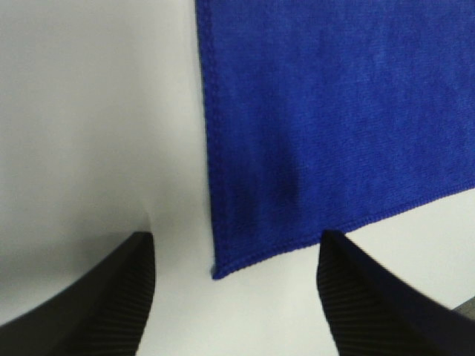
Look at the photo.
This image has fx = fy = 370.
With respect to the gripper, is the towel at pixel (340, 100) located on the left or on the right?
My answer: right.

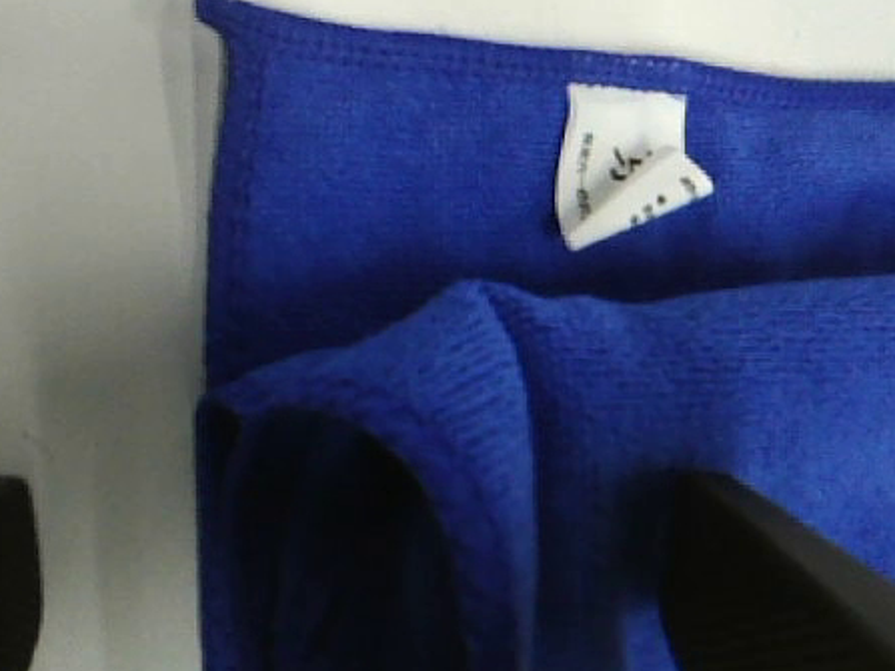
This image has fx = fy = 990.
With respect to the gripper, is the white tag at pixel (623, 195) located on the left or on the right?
My answer: right.

